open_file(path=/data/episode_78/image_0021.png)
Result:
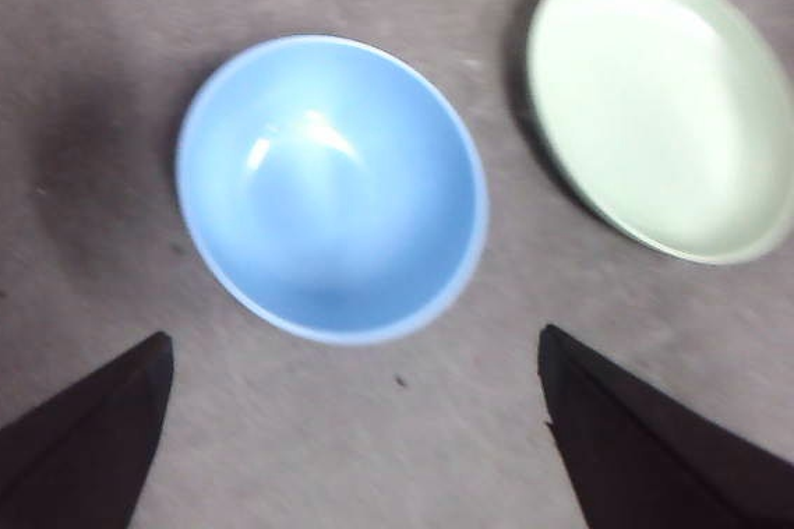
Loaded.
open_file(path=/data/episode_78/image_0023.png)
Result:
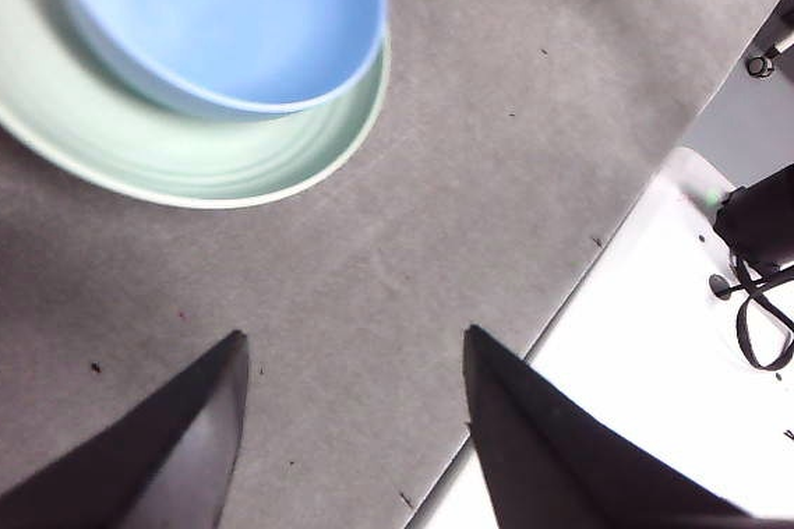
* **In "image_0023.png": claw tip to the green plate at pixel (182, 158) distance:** 22.1 cm
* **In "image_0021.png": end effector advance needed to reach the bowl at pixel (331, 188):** 20.1 cm
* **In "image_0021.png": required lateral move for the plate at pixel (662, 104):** Right
